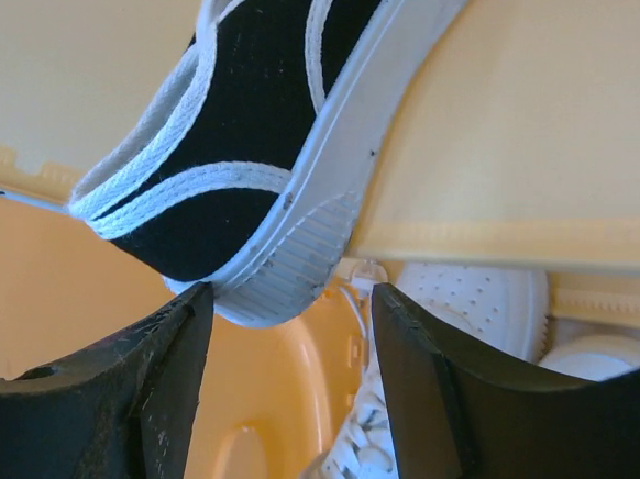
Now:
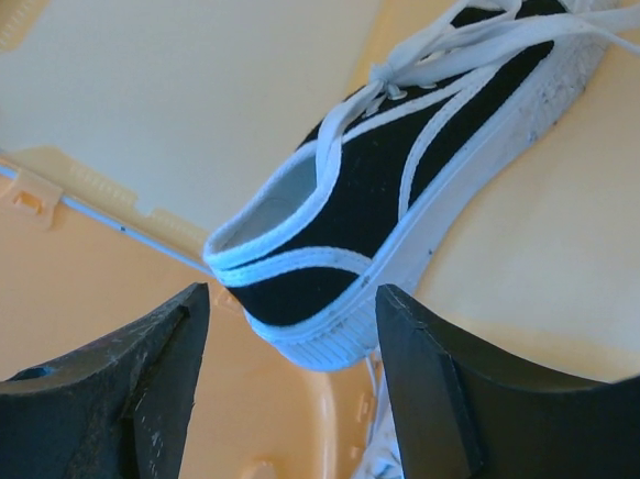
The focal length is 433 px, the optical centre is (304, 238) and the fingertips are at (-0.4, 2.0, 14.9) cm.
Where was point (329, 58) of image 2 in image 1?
out of view
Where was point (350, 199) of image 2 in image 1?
[238, 92]
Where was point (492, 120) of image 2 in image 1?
out of view
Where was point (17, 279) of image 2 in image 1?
out of view
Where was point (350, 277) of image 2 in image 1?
[266, 198]
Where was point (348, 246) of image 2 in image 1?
[251, 158]
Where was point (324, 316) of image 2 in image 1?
[246, 255]
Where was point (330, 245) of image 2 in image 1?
[225, 159]
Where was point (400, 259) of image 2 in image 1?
[332, 166]
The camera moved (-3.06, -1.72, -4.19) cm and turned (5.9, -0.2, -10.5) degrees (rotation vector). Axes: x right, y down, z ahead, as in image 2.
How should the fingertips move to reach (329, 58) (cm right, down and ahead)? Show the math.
Same point in image 1: out of view, so can't triangulate
Depth ≈ 31.6 cm
Right of the camera ≈ 1.8 cm
Down from the camera ≈ -13.3 cm
From the fingertips = (right, down, depth) - fingertips = (1.8, -13.3, 31.6) - (-0.4, 2.0, 14.9) = (2.2, -15.3, 16.7) cm
Is that point where the fingertips would close? no
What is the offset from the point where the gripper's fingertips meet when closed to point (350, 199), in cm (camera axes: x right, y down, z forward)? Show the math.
Same point in image 1: (238, 92)
Lens distortion: small
Corrected for the turn = (238, 92) rotated by (-5.9, 0.2, 10.5) degrees = (264, 131)
Disparity in x = 264 - 350 = -86 px
Pixels from centre = 264 - 304 = -40 px
Depth = (focal length · move right - pixels from centre · move ahead) / disparity = (433 · (-3.06) - (-40) · (-4.19)) / (-86) = (-1324.98 - 167.6) / (-86) = -1492.58 / (-86) = 17.4 cm
Right of the camera = (x - centre x) · depth / focal length = (350 - 304) · 17.4 / 433 = 1.8 cm
Down from the camera = (y - centre y) · depth / focal length = (199 - 238) · 17.4 / 433 = -1.6 cm
From the fingertips = (right, down, depth) - fingertips = (1.8, -1.6, 17.4) - (-0.4, 2.0, 14.9) = (2.2, -3.6, 2.5) cm
Is that point where the fingertips would close? no
